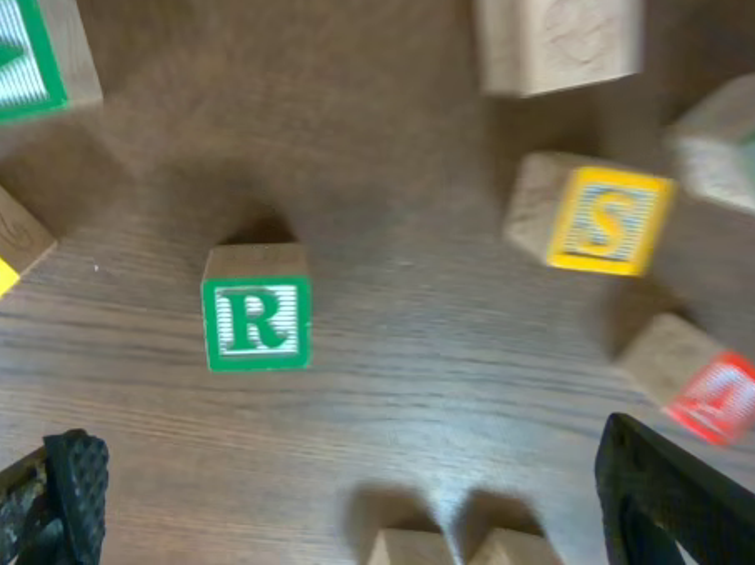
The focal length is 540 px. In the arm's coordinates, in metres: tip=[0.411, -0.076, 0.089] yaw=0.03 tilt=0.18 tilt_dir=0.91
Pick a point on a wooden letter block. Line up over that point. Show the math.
Wooden letter block: at (257, 282)
Where the gripper would land: (303, 312)
Offset right in the image ≈ -0.013 m
Offset up in the image ≈ 0.009 m
Image right, in the arm's axes = (cos(yaw), sin(yaw)) = (cos(0.03), sin(0.03)) = (1.000, 0.030)
Image up, in the arm's axes = (-sin(yaw), cos(yaw)) = (-0.030, 1.000)
Move = offset right × image right + offset up × image up = -0.013 × (1.000, 0.030) + 0.009 × (-0.030, 1.000) = (-0.013, 0.009) m
Goal = tip + move = (0.411, -0.076) + (-0.013, 0.009) = (0.398, -0.067) m
Length of the move = √((-0.013)² + 0.009²) = 0.016 m
Already lined up (within 0.02 m)? 0.016 < 0.02, so yes
